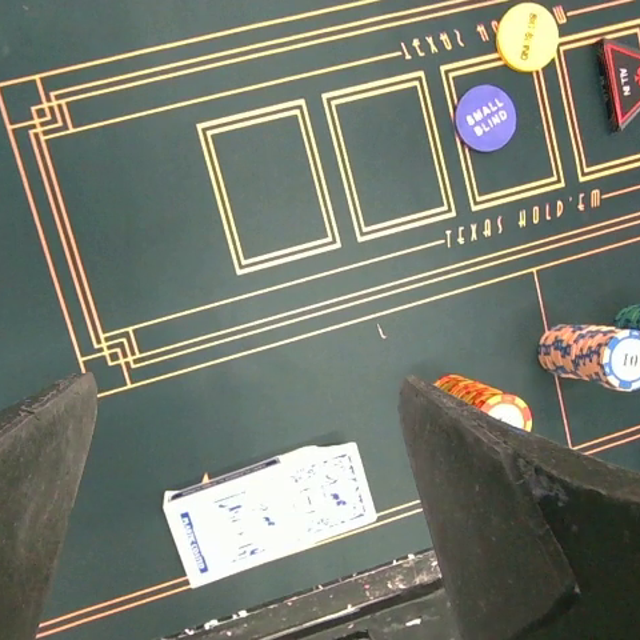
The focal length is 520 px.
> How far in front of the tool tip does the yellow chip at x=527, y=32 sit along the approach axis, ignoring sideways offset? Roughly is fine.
About 13 in.
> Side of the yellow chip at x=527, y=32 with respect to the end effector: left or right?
My answer: right.
